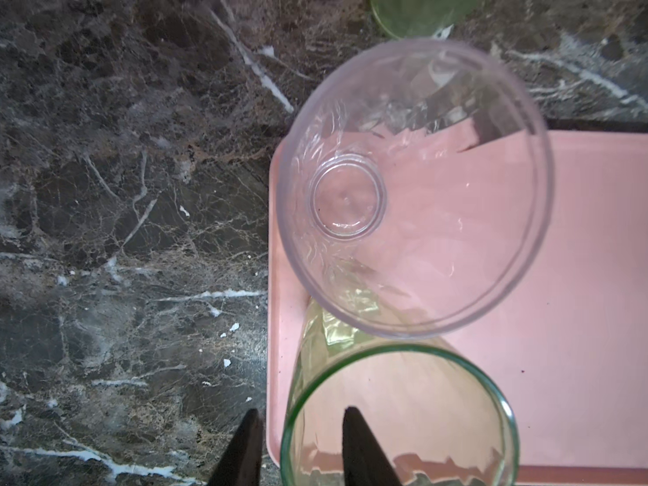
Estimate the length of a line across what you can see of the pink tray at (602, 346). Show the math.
True span ~ 27.9 cm
Edges: (588, 132), (588, 485)
Span in the image = 485 - 132 = 353 px
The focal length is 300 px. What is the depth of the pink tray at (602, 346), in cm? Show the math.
Distance from the camera = focal length * true span / span in the image = 300 * 27.9 / 353 = 23.7 cm
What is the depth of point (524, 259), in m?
0.091
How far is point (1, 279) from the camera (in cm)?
24.1
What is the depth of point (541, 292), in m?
0.239
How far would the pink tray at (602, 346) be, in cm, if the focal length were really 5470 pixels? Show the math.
Distance from the camera = focal length * true span / span in the image = 5470 * 27.9 / 353 = 432.3 cm
